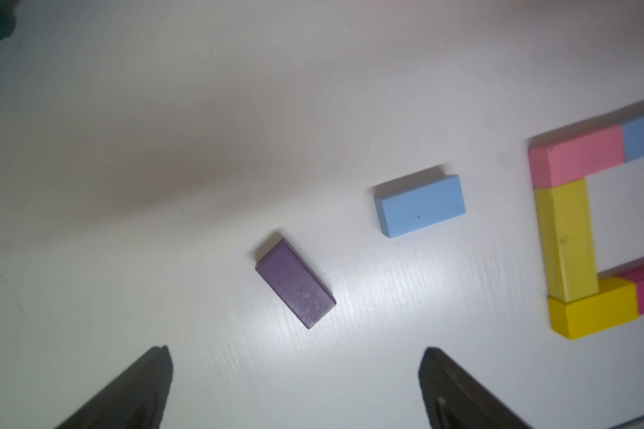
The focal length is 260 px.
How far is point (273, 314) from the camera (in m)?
0.20
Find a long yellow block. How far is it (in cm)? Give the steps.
Position in the image: (562, 203)
Edge pixels: (560, 185), (575, 299)
Apparent size = √((575 - 560)² + (299 - 185)²) = 115 px
Physical size ≈ 8.8 cm
Distance = focal length · physical size / apparent size = 260 · 8.8 / 115 = 19.9 cm
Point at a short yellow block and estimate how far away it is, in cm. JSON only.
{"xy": [587, 315], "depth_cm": 20.7}
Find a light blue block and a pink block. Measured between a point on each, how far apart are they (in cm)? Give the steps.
Light blue block: pixel (421, 206), depth ≈ 18.6 cm
Pink block: pixel (564, 161), depth ≈ 19.0 cm
Gap across the image ≈ 11.3 cm
Depth gap = 19.0 - 18.6 = 0.4 cm
Total distance = √(gap across the image² + depth gap²) = √(11.3² + 0.4²) = 11.3 cm
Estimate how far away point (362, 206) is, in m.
0.20
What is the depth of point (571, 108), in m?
0.20
